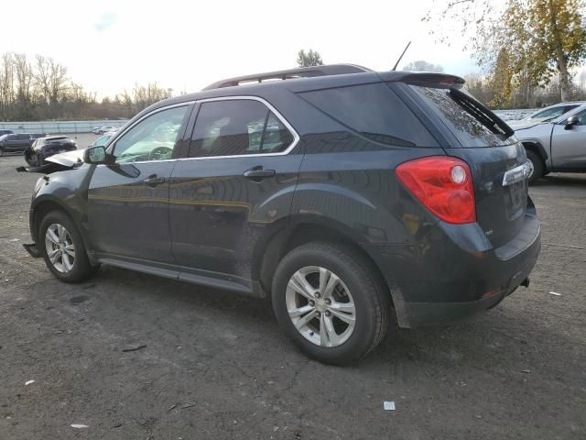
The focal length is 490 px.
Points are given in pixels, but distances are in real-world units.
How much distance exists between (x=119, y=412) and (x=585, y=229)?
6101 millimetres

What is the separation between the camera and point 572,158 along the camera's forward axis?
9836 mm

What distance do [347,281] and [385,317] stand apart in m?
0.30

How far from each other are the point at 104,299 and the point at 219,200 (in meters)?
1.78

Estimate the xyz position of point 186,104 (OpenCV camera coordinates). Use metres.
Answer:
(-0.85, -0.93, 3.89)

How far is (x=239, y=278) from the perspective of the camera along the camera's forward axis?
11.4ft

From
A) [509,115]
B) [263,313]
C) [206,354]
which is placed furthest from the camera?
[509,115]

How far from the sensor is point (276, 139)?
3.25 meters

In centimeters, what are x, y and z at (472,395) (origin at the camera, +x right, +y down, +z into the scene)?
(101, 98, 271)

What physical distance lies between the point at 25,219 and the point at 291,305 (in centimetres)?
710

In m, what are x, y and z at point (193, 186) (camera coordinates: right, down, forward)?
(-0.74, -0.25, 3.61)

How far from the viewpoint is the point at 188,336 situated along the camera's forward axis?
359 cm

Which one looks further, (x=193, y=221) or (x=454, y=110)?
(x=193, y=221)

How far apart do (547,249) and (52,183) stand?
533 centimetres

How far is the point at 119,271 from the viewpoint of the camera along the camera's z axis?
17.2ft

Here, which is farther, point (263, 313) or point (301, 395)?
point (263, 313)

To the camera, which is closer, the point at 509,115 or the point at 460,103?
the point at 460,103

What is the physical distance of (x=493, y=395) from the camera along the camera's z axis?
106 inches

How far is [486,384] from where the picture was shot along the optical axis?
2.82 meters

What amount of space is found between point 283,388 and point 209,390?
0.44 m

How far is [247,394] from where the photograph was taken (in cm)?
280

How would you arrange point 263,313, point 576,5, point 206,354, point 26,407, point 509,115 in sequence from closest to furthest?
point 26,407 → point 206,354 → point 263,313 → point 576,5 → point 509,115

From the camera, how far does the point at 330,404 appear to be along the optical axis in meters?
2.67
